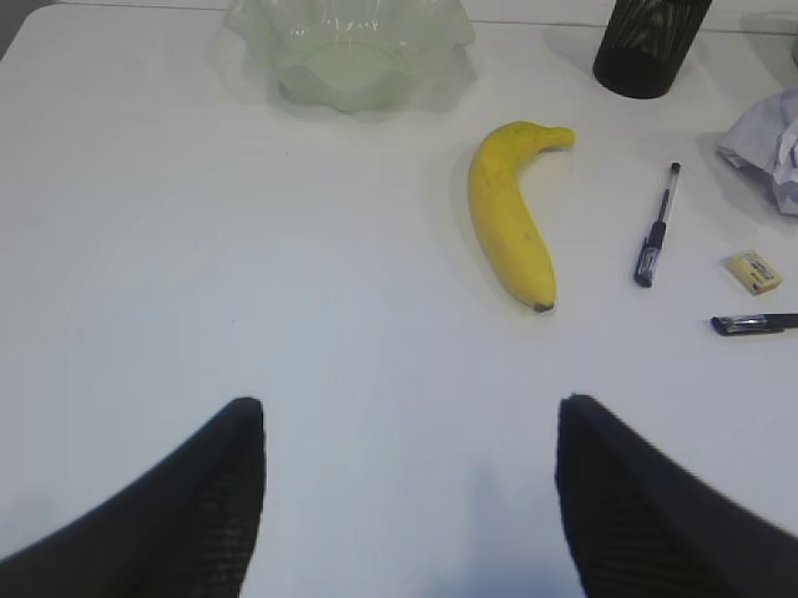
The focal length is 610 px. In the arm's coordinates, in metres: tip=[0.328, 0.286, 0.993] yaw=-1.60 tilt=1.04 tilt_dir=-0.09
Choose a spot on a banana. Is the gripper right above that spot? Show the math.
Banana: pixel (510, 216)
Spot straight below the gripper: below the picture
Gap right in the picture ≈ 0.095 m
Gap up in the picture ≈ 0.259 m
Picture right, in the arm's axes = (cos(yaw), sin(yaw)) = (cos(-1.60), sin(-1.60)) = (-0.029, -1.000)
Picture up, in the arm's axes = (-sin(yaw), cos(yaw)) = (1.000, -0.029)
Move = gap right * picture right + gap up * picture up = 0.095 * (-0.029, -1.000) + 0.259 * (1.000, -0.029) = (0.256, -0.103) m
Target = tip + move = (0.328, 0.286) + (0.256, -0.103) = (0.584, 0.183) m
Distance to move = sqrt(0.256^2 + (-0.103)^2) = 0.276 m
Lined up (within 0.02 m)? 0.276 >= 0.02, so no
